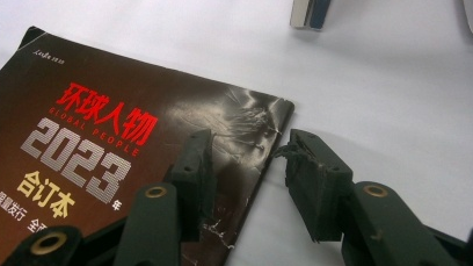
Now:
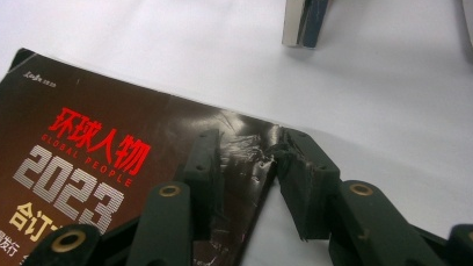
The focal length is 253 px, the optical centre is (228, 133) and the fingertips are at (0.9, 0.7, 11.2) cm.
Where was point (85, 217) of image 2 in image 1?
[92, 185]
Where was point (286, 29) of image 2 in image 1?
[295, 10]
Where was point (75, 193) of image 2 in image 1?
[83, 162]
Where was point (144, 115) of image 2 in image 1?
[151, 90]
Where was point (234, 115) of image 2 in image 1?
[241, 90]
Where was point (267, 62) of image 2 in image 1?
[274, 42]
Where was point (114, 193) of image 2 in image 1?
[120, 162]
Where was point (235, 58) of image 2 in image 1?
[244, 38]
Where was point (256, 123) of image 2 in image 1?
[262, 97]
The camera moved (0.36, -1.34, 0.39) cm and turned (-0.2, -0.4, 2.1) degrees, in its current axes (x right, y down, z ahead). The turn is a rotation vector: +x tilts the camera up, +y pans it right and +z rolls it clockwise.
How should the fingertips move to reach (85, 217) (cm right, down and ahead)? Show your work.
Match in image 1: (92, 185)
Lens distortion: small
Corrected for the turn = (92, 185) rotated by (0.2, 0.4, -2.1) degrees = (96, 189)
Shift in y = 189 − 217 = -28 px
Pixels from centre = 189 − 133 = 56 px
Depth = (focal length × move down − pixels from centre × move ahead) ÷ shift = (253 × (-1.34) − 56 × 0.39) ÷ (-28) = (-339.02 − 21.84) ÷ (-28) = -360.86 ÷ (-28) = 12.9 cm
Right of the camera ≈ -7.4 cm
Down from the camera ≈ 4.4 cm
From the fingertips = (right, down, depth) − fingertips = (-7.4, 4.4, 12.9) − (0.9, 0.7, 11.2) = (-8.3, 3.7, 1.7) cm
Is that point where the fingertips would close? no
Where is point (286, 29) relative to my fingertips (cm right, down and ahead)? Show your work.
Match in image 1: (295, 10)
Lens distortion: small
Corrected for the turn = (295, 10) rotated by (0.2, 0.4, -2.1) degrees = (292, 6)
Shift in y = 6 − 29 = -23 px
Pixels from centre = 6 − 133 = -127 px
Depth = (focal length × move down − pixels from centre × move ahead) ÷ shift = (253 × (-1.34) − (-127) × 0.39) ÷ (-23) = (-339.02 − (-49.53)) ÷ (-23) = -289.49 ÷ (-23) = 12.6 cm
Right of the camera = (x − centre x) × depth ÷ focal length = (286 − 228) × 12.6 ÷ 253 = 2.9 cm
Down from the camera = (y − centre y) × depth ÷ focal length = (29 − 133) × 12.6 ÷ 253 = -5.2 cm
From the fingertips = (right, down, depth) − fingertips = (2.9, -5.2, 12.6) − (0.9, 0.7, 11.2) = (2.0, -5.9, 1.4) cm
Is that point where the fingertips would close? no
